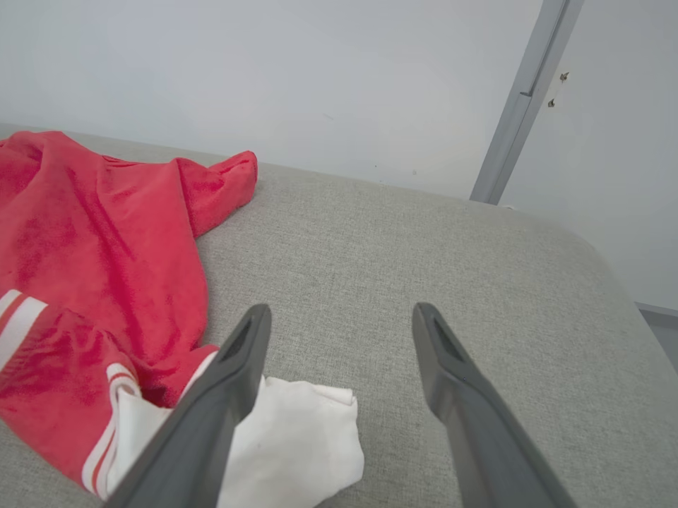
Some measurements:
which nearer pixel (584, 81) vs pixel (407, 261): pixel (407, 261)
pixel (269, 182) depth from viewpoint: 0.39 m
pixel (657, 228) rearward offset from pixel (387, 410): 0.45 m
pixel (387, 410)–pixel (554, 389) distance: 0.12 m
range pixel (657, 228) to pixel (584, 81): 0.34 m
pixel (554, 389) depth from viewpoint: 0.23 m
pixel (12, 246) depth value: 0.21 m
